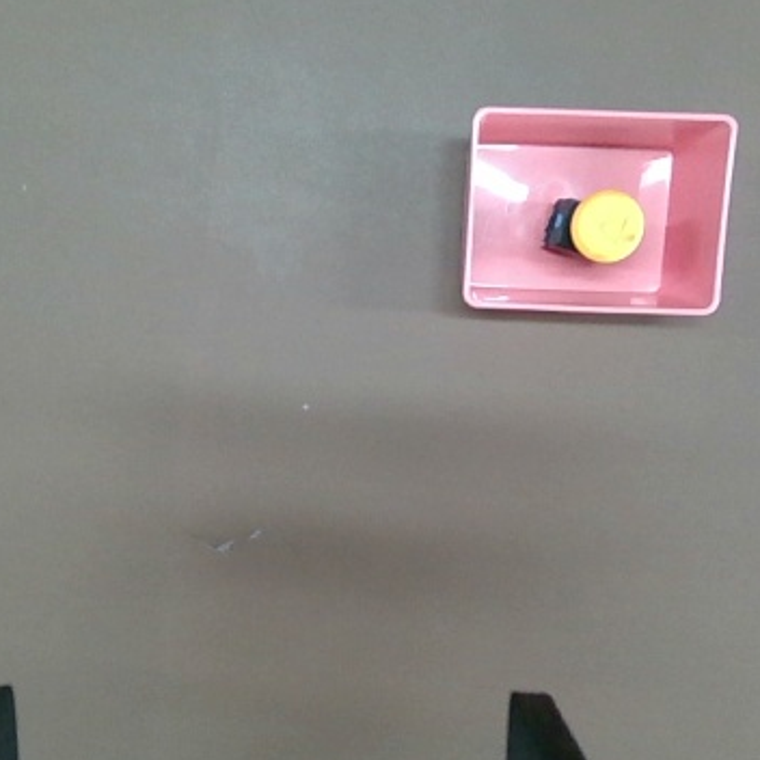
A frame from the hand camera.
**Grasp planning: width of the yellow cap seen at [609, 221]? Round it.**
4 cm

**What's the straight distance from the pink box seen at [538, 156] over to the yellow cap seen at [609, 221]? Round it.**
9 cm

